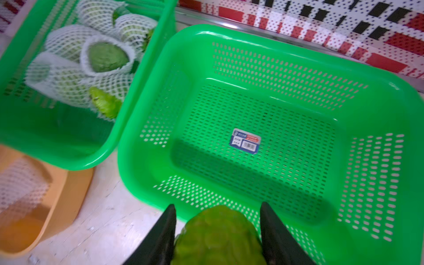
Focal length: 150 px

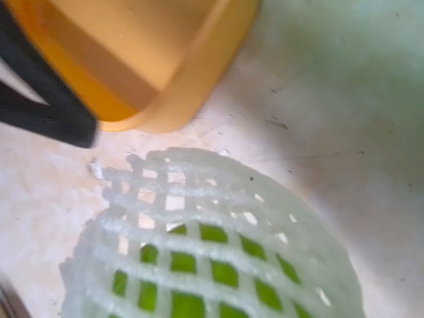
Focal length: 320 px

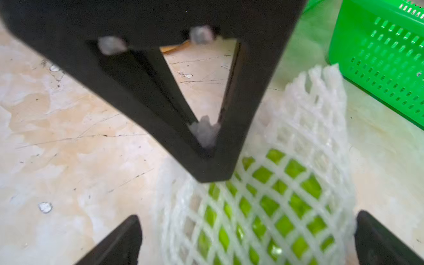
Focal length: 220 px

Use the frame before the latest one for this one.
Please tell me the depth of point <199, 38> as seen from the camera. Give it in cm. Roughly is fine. approximately 19 centimeters
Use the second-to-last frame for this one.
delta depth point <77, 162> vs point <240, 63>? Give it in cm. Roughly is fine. approximately 5 centimeters
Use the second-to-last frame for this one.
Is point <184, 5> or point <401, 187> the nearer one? point <401, 187>
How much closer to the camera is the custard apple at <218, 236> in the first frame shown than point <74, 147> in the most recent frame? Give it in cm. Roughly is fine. 10 centimeters
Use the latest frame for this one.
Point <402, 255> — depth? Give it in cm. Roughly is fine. approximately 7 centimeters
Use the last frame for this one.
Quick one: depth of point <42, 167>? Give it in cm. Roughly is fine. approximately 17 centimeters
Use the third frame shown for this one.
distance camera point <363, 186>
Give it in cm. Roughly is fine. approximately 17 centimeters
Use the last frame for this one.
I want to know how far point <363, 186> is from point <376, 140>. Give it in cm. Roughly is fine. approximately 6 centimeters
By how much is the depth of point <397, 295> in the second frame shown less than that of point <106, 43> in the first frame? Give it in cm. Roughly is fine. 9 centimeters
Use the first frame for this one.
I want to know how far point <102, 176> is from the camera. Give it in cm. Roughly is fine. approximately 30 centimeters
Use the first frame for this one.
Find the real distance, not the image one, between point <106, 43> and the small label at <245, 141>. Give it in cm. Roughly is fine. approximately 32 centimeters
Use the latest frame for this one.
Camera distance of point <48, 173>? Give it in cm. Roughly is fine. approximately 16 centimeters
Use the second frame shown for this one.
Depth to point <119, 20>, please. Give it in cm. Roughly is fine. approximately 30 centimeters
